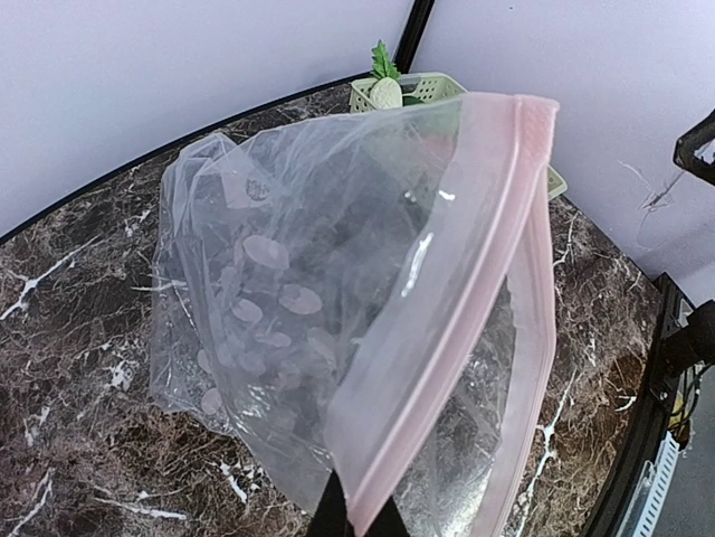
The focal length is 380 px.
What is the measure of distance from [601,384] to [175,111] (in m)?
0.69

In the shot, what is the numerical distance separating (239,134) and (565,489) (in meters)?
0.62

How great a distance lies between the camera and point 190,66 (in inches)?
17.09

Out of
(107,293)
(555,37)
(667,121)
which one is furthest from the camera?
(555,37)

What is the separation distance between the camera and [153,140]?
1.558 feet

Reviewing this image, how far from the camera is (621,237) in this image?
2.079ft

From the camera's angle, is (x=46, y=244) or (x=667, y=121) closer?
(x=46, y=244)

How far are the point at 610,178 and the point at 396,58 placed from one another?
1.707 feet

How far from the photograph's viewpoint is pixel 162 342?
33.1 centimetres

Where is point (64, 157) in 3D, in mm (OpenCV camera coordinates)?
(-356, -141, 374)

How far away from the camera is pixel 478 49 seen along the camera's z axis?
652mm

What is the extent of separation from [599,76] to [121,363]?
810 mm

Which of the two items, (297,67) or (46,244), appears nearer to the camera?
(46,244)

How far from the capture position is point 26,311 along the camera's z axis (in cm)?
30.6

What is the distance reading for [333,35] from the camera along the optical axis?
1.913 ft

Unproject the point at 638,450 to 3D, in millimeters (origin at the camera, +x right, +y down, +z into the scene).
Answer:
(386, 239, 367)

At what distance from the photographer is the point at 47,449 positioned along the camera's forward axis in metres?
0.25
